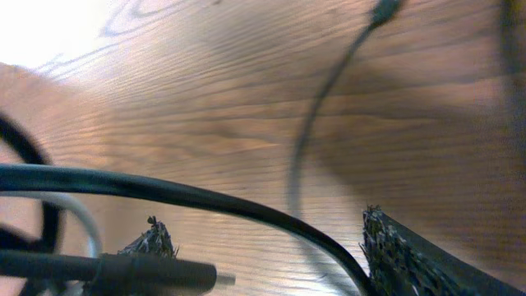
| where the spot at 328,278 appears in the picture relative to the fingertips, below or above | Below. |
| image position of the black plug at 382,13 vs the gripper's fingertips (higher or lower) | Higher. |
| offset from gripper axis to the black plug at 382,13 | 8.5 centimetres right, 7.9 centimetres up. |
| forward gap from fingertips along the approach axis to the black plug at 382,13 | 13.7 centimetres. |
